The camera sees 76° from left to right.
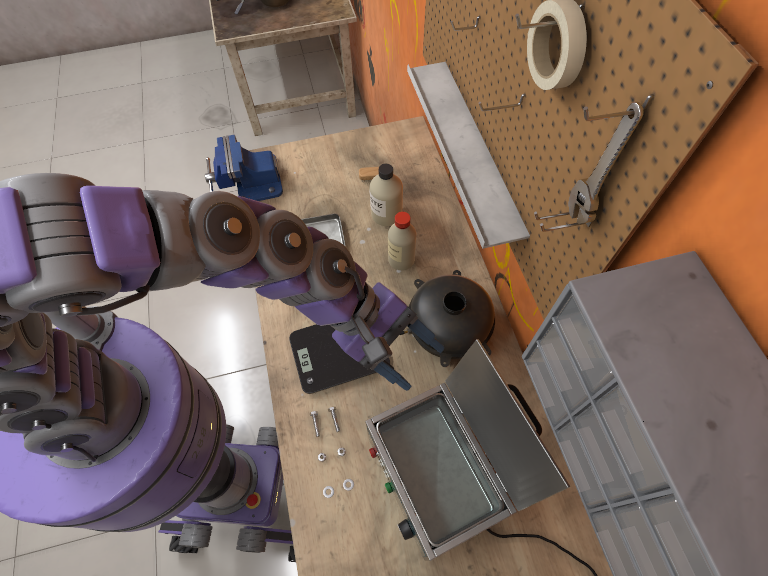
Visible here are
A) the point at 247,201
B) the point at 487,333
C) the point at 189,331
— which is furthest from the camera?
the point at 189,331

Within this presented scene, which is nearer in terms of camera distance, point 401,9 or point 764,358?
point 764,358

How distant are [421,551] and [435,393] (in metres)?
0.297

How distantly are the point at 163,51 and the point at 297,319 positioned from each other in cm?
276.1

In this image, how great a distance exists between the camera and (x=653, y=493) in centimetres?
49.5

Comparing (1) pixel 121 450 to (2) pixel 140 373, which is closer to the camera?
(1) pixel 121 450

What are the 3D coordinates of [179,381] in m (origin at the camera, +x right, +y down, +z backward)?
(-0.345, 0.158, -0.833)

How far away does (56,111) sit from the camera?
9.608 ft

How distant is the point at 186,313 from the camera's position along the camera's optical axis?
2.272 m

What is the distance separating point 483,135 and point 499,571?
2.991 feet

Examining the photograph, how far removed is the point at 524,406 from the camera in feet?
2.775

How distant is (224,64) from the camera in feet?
10.196

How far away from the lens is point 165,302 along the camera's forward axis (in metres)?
2.301

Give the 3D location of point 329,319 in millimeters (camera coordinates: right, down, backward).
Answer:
(-65, 37, -587)

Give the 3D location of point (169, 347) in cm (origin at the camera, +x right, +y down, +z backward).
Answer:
(-37.6, 10.4, -86.7)

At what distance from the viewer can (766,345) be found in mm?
515

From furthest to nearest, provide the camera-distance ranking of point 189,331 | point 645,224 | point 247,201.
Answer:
point 189,331 > point 645,224 > point 247,201

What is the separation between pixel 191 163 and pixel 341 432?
2.107m

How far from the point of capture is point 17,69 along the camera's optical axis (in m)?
3.119

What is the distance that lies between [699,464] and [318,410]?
32.95 inches

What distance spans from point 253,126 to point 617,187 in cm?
244.3

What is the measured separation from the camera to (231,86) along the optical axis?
3.008m

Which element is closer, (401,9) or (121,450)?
(121,450)
